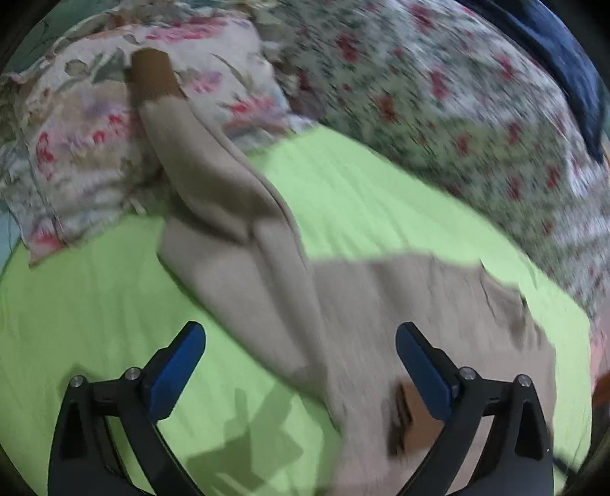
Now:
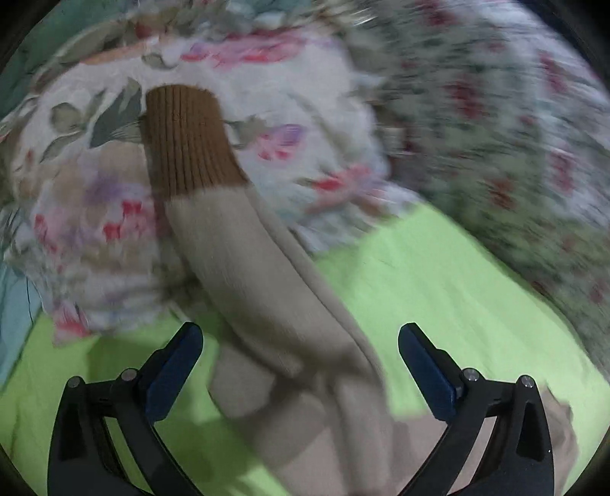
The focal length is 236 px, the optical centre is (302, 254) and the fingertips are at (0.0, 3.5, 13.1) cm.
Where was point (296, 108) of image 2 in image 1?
[218, 62]
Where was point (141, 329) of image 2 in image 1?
[106, 229]
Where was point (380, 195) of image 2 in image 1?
[283, 121]
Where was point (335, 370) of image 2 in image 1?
[252, 213]
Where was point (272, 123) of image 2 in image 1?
[201, 71]
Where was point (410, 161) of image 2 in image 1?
[307, 98]
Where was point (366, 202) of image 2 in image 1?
[273, 125]
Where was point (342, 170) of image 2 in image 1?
[251, 100]
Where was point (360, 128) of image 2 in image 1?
[264, 74]
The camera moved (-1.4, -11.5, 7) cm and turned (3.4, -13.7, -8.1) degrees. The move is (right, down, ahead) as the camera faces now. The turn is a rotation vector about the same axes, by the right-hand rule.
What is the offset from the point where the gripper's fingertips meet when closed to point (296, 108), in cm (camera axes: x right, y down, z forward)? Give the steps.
Match in image 1: (218, 62)
Lens distortion: too large to triangulate
Estimated depth ~ 16.6 cm
Right of the camera ~ -0.5 cm
Down from the camera ~ -11.9 cm
From the fingertips = (right, down, depth) - fingertips = (-0.5, -11.9, 16.6) - (0.0, 3.5, 13.1) = (-0.5, -15.4, 3.5) cm
Would the fingertips close on that exact spot? no
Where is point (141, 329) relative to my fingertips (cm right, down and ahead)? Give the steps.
Match in image 1: (106, 229)
Lens distortion: too large to triangulate
Estimated depth ~ 17.4 cm
Right of the camera ~ -15.1 cm
Down from the camera ~ 7.1 cm
From the fingertips = (right, down, depth) - fingertips = (-15.1, 7.1, 17.4) - (0.0, 3.5, 13.1) = (-15.1, 3.6, 4.3) cm
Would the fingertips close on that exact spot? no
